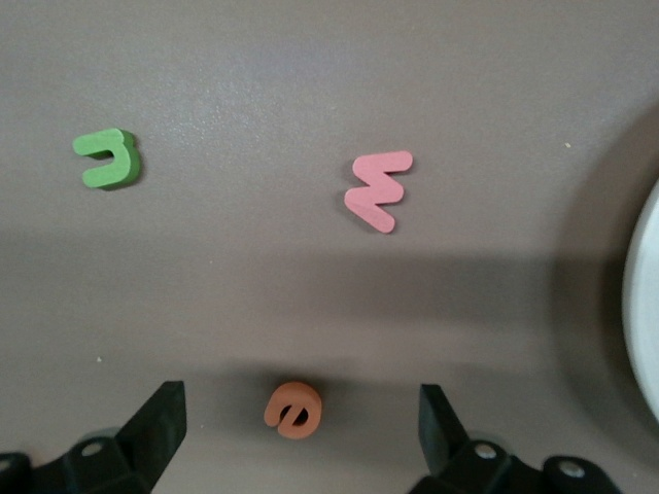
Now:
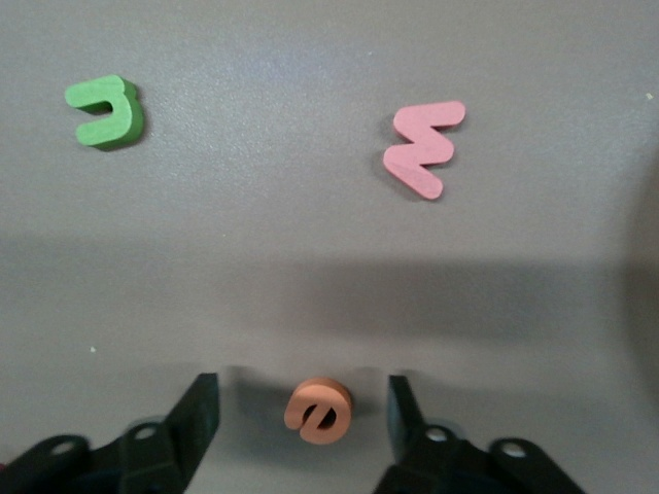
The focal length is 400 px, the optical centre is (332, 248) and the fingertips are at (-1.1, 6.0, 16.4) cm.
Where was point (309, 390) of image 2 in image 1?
[284, 393]
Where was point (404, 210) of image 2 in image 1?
[363, 241]
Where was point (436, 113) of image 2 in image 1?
[388, 161]
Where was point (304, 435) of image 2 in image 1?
[281, 432]
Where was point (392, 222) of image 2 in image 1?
[354, 251]
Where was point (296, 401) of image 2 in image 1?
[274, 402]
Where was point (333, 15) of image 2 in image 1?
[301, 77]
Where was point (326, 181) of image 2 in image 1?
[297, 216]
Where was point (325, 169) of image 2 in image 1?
[296, 206]
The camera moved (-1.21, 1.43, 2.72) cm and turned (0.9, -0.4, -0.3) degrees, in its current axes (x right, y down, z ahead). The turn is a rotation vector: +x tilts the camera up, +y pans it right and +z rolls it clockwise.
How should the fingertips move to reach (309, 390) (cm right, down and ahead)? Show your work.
Match in image 1: (284, 393)
Lens distortion: small
Without the rotation = (284, 393) rotated by (-0.9, 0.4, 0.3) degrees = (286, 400)
Parallax in x = 286 − 309 = -23 px
Pixels from centre = 286 − 332 = -46 px
Depth = (focal length × move right − pixels from centre × move ahead) ÷ parallax = (400 × (-1.21) − (-46) × 2.72) ÷ (-23) = (-484 − (-125.12)) ÷ (-23) = -358.88 ÷ (-23) = 15.6 cm
Right of the camera = (x − centre x) × depth ÷ focal length = (309 − 332) × 15.6 ÷ 400 = -0.9 cm
Down from the camera = (y − centre y) × depth ÷ focal length = (390 − 248) × 15.6 ÷ 400 = 5.5 cm
From the fingertips = (right, down, depth) − fingertips = (-0.9, 5.5, 15.6) − (-1.1, 6.0, 16.4) = (0.2, -0.5, -0.8) cm
If I closed now, would that point be between the fingertips? yes
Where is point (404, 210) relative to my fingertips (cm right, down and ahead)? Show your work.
Match in image 1: (363, 241)
Lens distortion: small
Without the rotation = (363, 241) rotated by (-0.9, 0.4, 0.3) degrees = (366, 247)
Parallax in x = 366 − 404 = -38 px
Pixels from centre = 366 − 332 = 34 px
Depth = (focal length × move right − pixels from centre × move ahead) ÷ parallax = (400 × (-1.21) − 34 × 2.72) ÷ (-38) = (-484 − 92.48) ÷ (-38) = -576.48 ÷ (-38) = 15.2 cm
Right of the camera = (x − centre x) × depth ÷ focal length = (404 − 332) × 15.2 ÷ 400 = 2.7 cm
Down from the camera = (y − centre y) × depth ÷ focal length = (210 − 248) × 15.2 ÷ 400 = -1.4 cm
From the fingertips = (right, down, depth) − fingertips = (2.7, -1.4, 15.2) − (-1.1, 6.0, 16.4) = (3.8, -7.4, -1.2) cm
If I closed now, would that point be between the fingertips? no
